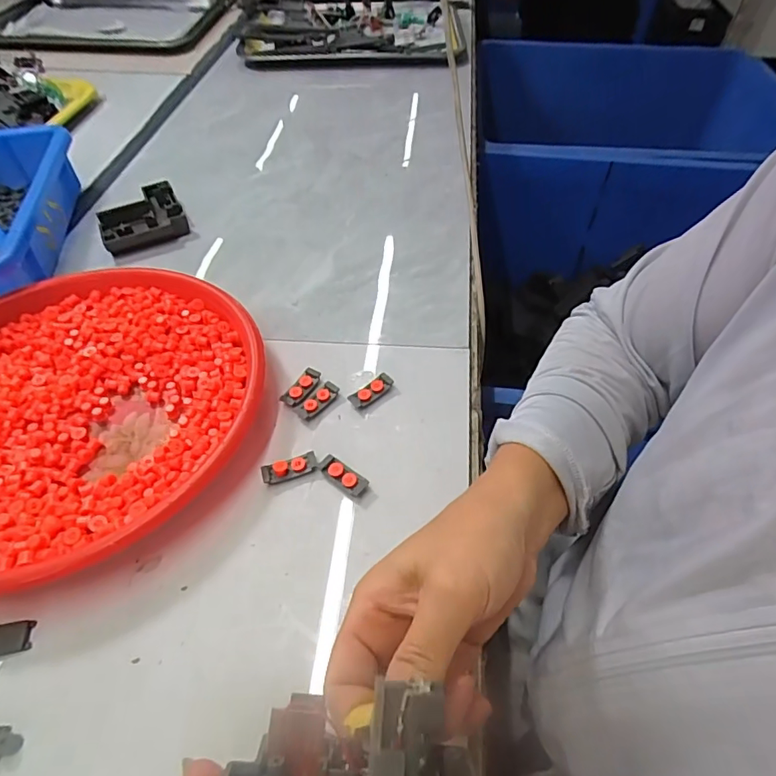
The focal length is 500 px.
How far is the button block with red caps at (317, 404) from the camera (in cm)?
35.8
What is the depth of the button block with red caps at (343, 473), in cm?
32.1
